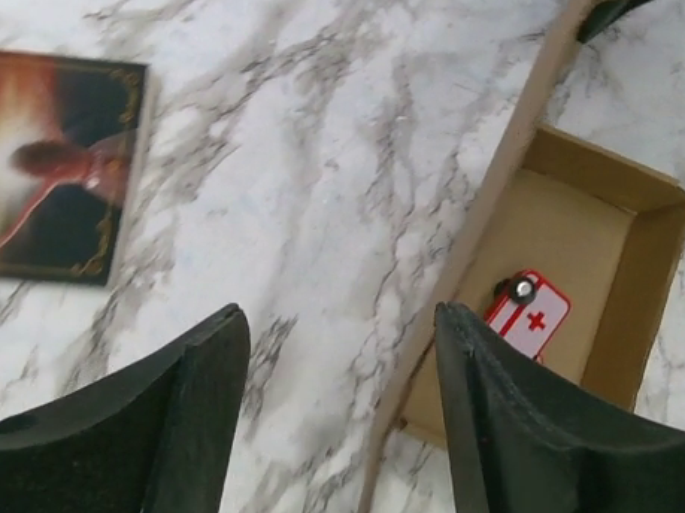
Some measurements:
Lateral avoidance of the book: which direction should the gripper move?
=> right
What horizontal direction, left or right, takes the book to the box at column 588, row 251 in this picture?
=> right
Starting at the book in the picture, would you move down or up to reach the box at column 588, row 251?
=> down
